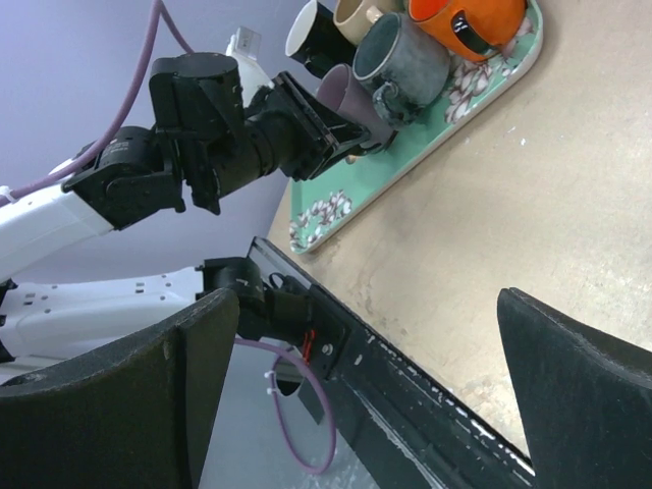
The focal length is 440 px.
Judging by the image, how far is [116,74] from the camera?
0.69 metres

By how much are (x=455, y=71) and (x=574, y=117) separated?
0.581 ft

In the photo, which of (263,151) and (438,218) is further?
(438,218)

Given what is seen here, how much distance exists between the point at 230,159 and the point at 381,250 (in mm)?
208

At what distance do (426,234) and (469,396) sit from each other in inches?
6.78

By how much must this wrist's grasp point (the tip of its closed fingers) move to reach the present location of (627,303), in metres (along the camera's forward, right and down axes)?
(0.124, 0.186, 0.021)

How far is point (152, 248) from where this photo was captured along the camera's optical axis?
0.78m

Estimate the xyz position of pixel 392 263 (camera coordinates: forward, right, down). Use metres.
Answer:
(0.496, 0.076, 0.021)

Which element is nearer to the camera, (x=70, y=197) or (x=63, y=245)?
(x=70, y=197)

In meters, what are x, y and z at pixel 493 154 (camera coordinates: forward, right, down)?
(0.412, 0.161, -0.087)

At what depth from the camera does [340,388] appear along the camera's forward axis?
0.50 metres

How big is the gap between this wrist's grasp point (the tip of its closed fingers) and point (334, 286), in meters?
0.44

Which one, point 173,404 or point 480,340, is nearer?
point 173,404

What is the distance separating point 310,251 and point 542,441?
55.3 cm

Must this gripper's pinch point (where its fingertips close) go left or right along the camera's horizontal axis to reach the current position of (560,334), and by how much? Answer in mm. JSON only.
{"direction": "right", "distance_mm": 39}

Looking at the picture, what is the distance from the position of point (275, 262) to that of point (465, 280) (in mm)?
411

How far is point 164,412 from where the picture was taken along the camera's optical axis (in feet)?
0.33

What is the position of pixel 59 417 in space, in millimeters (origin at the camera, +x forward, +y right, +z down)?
(68, -39, 25)

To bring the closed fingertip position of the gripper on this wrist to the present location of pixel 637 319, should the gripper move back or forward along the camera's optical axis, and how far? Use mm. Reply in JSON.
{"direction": "forward", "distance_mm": 116}

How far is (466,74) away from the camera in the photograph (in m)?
0.47

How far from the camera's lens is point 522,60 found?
407mm

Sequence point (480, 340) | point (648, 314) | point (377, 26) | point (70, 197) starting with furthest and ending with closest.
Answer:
1. point (377, 26)
2. point (70, 197)
3. point (480, 340)
4. point (648, 314)

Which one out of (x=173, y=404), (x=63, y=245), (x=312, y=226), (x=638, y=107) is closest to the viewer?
(x=173, y=404)

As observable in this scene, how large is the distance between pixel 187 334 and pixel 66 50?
0.70 metres

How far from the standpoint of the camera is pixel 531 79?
398 mm

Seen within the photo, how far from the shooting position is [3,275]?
428 millimetres

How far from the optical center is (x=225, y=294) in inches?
5.59
